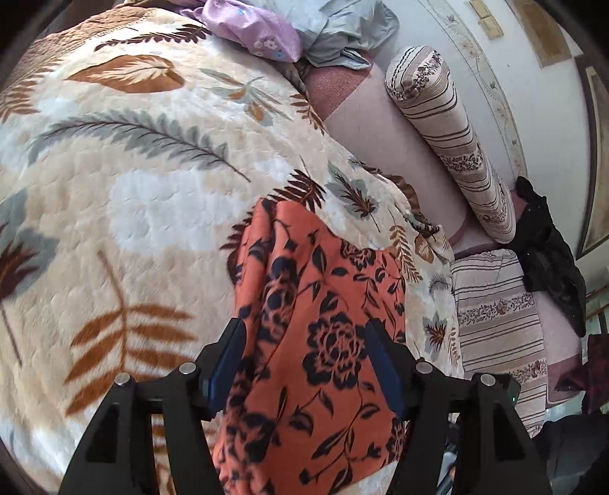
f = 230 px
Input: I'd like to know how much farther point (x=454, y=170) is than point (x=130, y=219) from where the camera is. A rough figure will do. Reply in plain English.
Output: Depth difference is 362 mm.
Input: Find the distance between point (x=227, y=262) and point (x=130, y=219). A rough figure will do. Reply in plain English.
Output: About 89 mm apart.
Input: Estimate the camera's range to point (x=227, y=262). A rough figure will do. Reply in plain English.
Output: Close to 190 mm.
